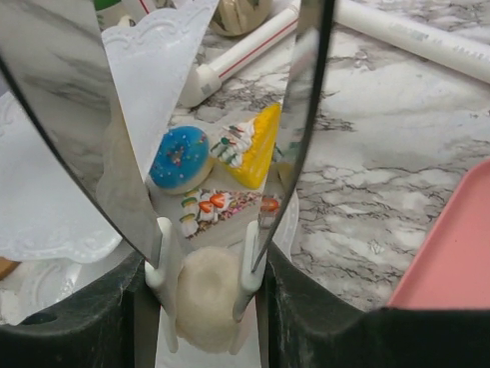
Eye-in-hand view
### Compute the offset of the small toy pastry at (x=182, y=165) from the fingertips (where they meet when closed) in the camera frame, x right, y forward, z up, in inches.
(-1.4, 7.8, 1.7)

